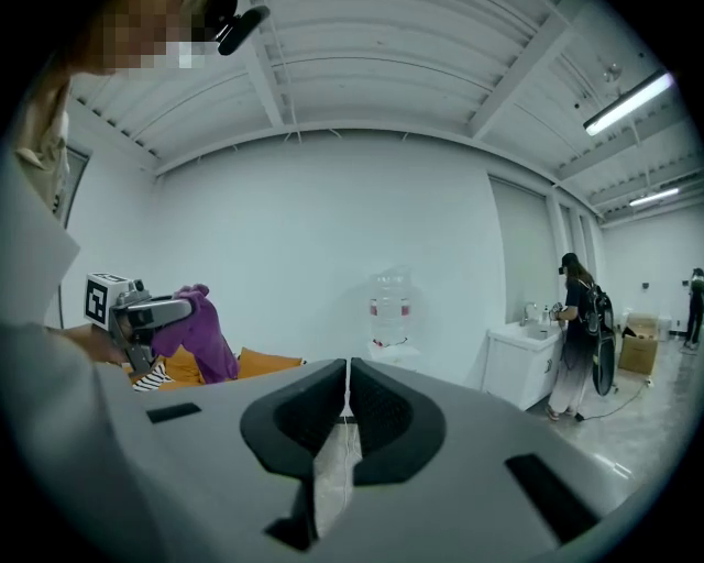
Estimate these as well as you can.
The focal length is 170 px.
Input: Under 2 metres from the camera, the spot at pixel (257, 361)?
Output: yes
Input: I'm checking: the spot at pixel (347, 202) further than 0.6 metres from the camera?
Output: yes
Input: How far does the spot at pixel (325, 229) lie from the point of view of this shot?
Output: 1.33 metres
